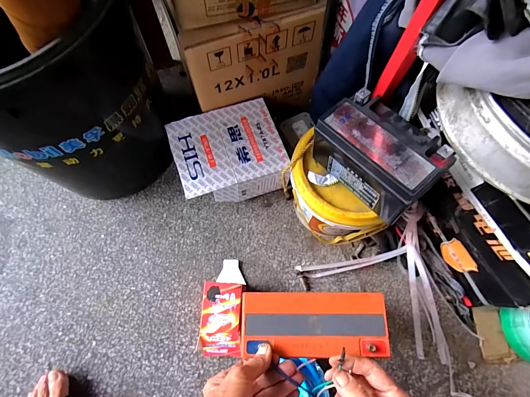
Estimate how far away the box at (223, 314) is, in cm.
50.2
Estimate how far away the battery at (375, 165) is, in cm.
39.3
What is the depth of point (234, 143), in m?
0.53
